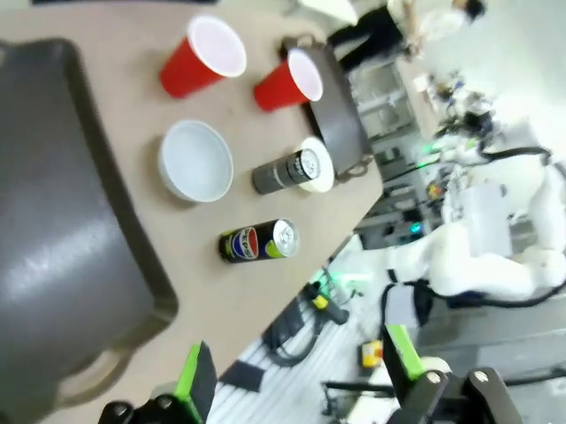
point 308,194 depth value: 0.679 m
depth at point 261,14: 0.678 m
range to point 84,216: 0.314 m
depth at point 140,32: 0.409 m
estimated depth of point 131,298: 0.343 m
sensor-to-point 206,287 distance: 0.435 m
